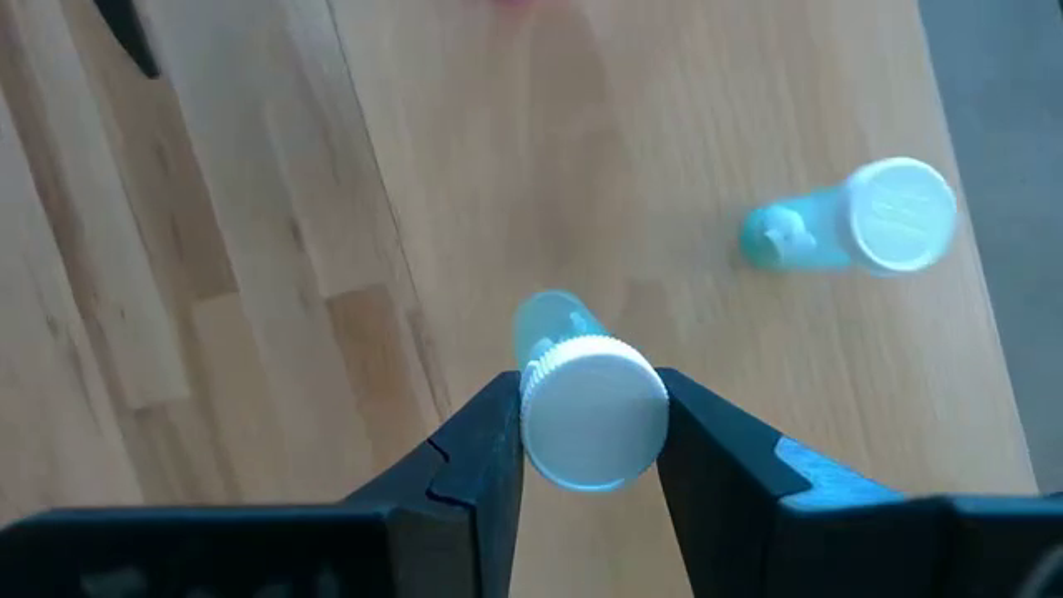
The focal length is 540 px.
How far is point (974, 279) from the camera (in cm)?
19.6
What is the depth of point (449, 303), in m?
0.178
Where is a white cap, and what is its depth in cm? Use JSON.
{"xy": [595, 396], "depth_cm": 9.0}
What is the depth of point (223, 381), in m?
0.311
